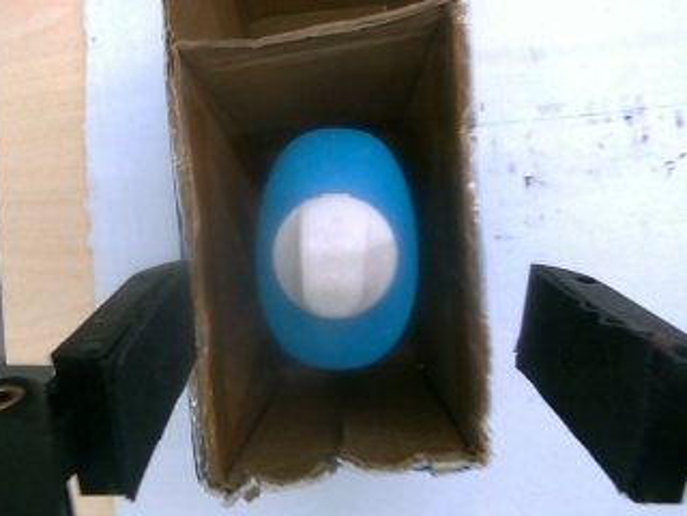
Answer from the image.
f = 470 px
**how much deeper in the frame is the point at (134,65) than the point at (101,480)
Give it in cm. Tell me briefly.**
Estimated 24.6 centimeters.

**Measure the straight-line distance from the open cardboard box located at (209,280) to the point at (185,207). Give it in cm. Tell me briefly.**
Approximately 2.8 centimeters.

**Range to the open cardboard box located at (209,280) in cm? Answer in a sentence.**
The open cardboard box located at (209,280) sits about 16.3 centimeters away.

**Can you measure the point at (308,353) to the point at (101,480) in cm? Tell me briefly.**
Looks like 7.8 centimeters.

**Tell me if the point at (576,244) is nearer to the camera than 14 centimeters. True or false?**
false

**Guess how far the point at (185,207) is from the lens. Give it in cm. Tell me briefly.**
15.3 centimeters or so.

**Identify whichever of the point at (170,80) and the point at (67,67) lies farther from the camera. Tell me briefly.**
Probably the point at (67,67).

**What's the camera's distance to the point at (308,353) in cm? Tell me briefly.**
Approximately 14.2 centimeters.

